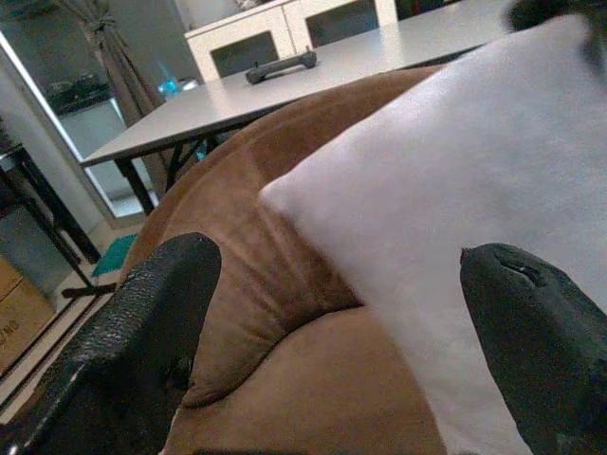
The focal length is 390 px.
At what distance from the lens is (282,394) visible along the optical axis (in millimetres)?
594

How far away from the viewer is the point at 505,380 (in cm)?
8.3

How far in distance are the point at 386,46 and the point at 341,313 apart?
0.653 metres

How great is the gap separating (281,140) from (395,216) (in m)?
0.450

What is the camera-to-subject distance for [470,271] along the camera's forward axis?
97 mm

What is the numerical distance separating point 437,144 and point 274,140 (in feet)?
1.529

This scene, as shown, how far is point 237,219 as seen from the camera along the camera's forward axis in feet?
2.124

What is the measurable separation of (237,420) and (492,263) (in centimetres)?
58.9

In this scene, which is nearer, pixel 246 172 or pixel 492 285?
pixel 492 285

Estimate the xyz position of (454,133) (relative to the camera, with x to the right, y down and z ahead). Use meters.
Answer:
(0.091, -0.058, 0.238)

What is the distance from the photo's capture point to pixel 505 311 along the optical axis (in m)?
0.081

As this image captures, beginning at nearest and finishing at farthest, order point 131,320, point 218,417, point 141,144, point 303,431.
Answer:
1. point 131,320
2. point 303,431
3. point 218,417
4. point 141,144

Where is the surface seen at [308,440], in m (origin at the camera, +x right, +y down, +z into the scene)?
(0.002, 0.281, 0.509)

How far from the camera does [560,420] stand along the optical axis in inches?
2.58

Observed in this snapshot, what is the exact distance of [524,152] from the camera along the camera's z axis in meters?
0.221

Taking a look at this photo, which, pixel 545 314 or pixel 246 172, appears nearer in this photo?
pixel 545 314

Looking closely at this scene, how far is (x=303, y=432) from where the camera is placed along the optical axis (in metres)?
0.521

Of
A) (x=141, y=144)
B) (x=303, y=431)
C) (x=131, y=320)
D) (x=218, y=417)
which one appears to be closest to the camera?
(x=131, y=320)

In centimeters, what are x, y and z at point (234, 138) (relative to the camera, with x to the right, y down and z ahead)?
(-13.3, -16.2, 71.2)

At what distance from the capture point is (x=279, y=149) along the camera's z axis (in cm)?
67.0

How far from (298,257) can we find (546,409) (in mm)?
613

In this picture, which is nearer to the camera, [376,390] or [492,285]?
[492,285]

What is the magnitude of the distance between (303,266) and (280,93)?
0.416 m
